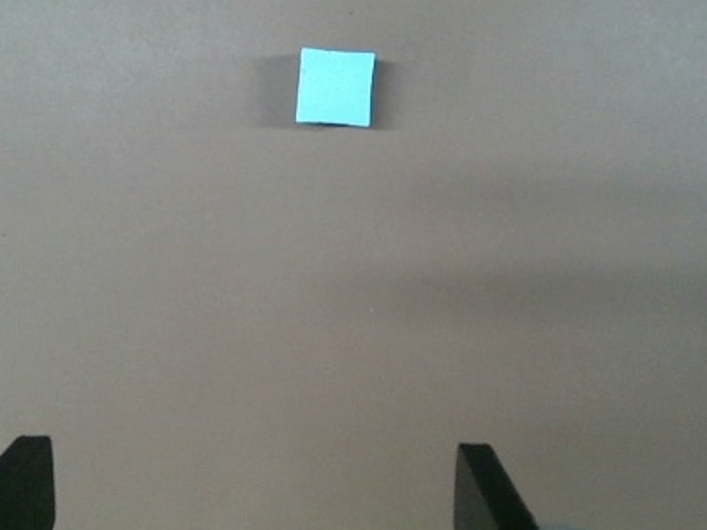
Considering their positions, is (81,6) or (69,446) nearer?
(81,6)

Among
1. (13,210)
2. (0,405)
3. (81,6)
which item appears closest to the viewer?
(81,6)

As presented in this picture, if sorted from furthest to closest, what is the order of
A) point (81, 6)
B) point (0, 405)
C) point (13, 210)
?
1. point (0, 405)
2. point (13, 210)
3. point (81, 6)

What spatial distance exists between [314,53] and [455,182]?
0.596 feet

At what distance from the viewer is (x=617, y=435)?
698 millimetres

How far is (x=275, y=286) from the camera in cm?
64.4

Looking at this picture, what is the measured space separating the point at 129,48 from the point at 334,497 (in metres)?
0.475

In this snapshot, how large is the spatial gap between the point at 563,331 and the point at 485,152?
189mm

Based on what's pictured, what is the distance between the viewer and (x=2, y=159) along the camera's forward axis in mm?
601

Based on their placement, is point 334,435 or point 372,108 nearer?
point 372,108

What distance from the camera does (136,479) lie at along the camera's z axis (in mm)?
681

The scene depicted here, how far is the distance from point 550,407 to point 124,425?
417mm

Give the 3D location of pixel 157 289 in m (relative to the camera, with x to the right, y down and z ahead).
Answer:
(-0.186, 0.023, 0.637)

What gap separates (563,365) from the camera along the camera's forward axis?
0.679 m

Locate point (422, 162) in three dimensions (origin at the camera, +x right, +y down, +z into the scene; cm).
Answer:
(6.2, -9.4, 62.6)

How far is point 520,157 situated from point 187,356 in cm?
36.4

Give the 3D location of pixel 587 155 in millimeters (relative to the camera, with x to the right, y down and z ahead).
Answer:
(212, -100, 634)

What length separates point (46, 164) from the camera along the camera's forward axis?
604 mm

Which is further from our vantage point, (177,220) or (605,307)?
(605,307)

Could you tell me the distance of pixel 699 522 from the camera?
2.376 ft

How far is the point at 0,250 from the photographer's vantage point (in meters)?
0.620

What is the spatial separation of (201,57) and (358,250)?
0.227 m

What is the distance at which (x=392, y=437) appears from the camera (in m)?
0.686
